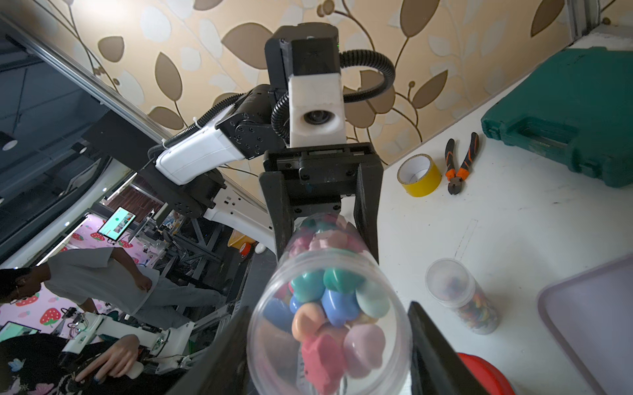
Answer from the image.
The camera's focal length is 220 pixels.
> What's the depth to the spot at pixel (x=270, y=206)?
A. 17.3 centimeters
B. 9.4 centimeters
A. 17.3 centimeters
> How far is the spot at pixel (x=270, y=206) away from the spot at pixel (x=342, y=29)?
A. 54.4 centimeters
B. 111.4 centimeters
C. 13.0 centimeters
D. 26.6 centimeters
A. 54.4 centimeters
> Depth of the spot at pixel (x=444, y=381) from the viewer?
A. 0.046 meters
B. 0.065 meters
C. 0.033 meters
B. 0.065 meters
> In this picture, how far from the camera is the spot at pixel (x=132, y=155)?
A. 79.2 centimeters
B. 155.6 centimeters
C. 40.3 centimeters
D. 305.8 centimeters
A. 79.2 centimeters
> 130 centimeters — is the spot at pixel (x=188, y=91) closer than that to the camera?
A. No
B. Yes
B. Yes
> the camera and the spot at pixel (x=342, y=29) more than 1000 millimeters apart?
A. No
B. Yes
A. No
